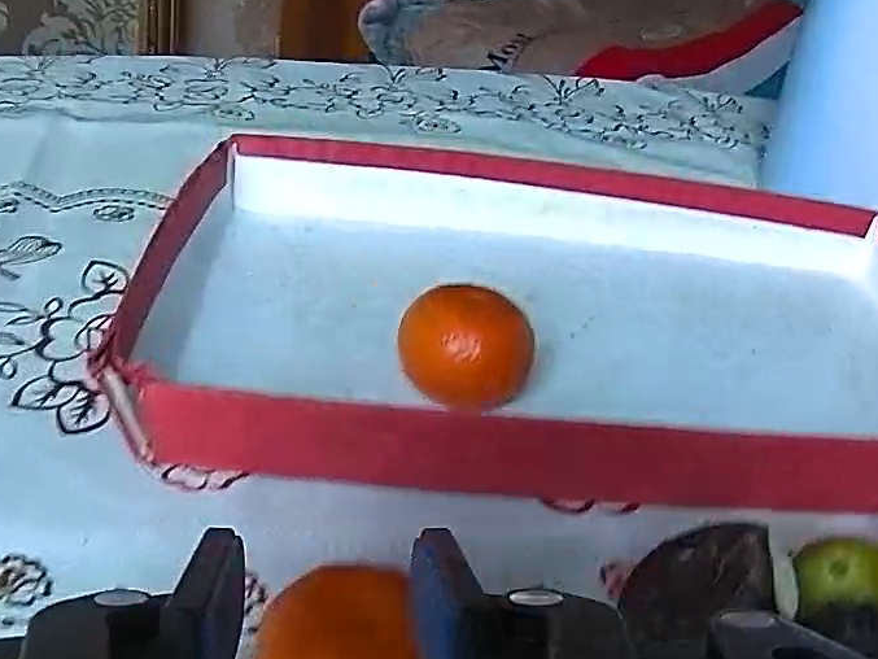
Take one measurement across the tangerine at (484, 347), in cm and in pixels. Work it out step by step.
Physical size ≈ 4.3 cm
Endpoints: (397, 347), (533, 347)
Apparent size = 533 - 397 = 136 px
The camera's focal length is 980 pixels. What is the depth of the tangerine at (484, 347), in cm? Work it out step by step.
Depth = focal length · physical size / apparent size = 980 · 4.3 / 136 = 31.0 cm
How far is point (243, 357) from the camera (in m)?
0.33
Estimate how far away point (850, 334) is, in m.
0.38
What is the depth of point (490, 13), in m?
1.22
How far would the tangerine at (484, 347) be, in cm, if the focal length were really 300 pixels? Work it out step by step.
Depth = focal length · physical size / apparent size = 300 · 4.3 / 136 = 9.5 cm
